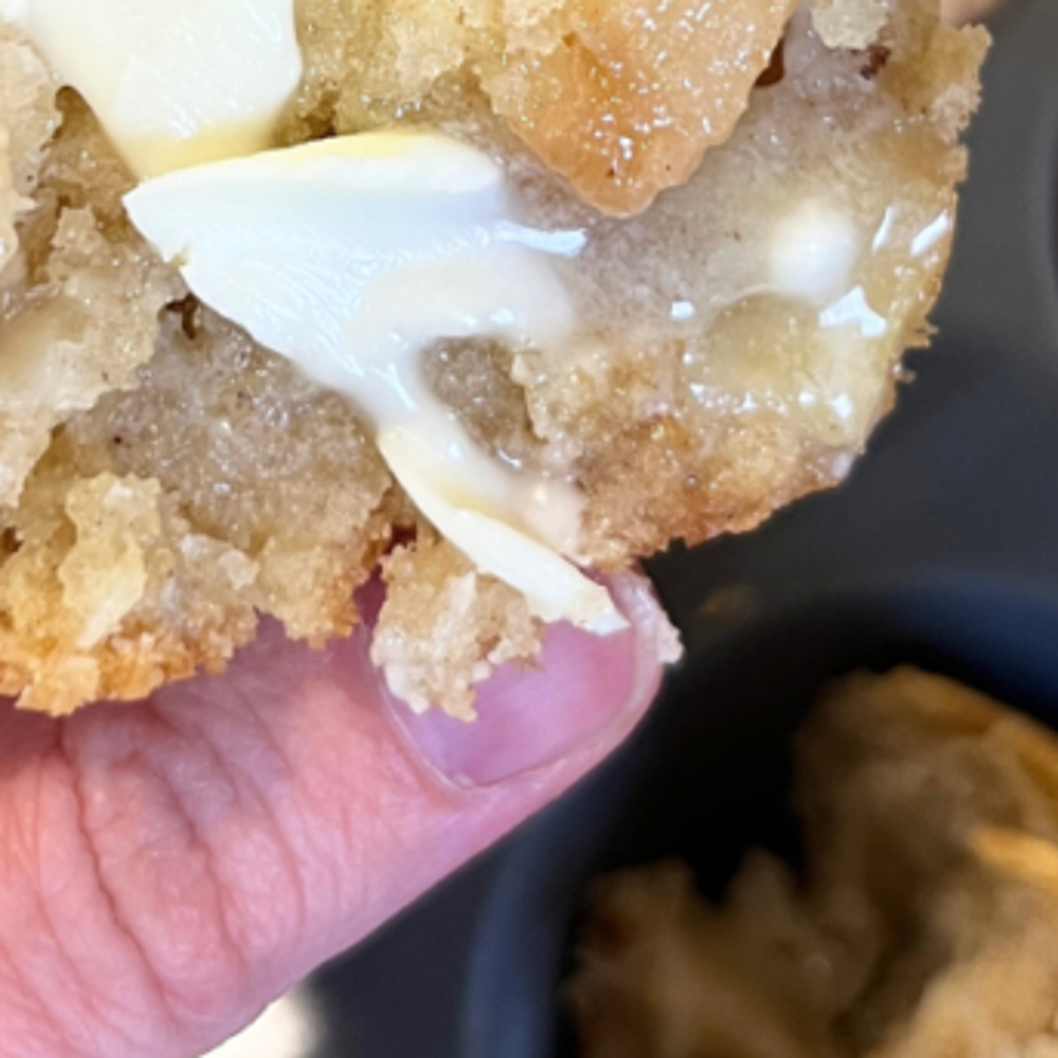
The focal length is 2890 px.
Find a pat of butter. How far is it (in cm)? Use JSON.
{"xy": [387, 306], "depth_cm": 14.2}
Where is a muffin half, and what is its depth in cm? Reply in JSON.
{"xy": [371, 128], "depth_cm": 14.5}
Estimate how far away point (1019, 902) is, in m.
0.187
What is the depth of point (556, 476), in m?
0.147
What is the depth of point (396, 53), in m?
0.143
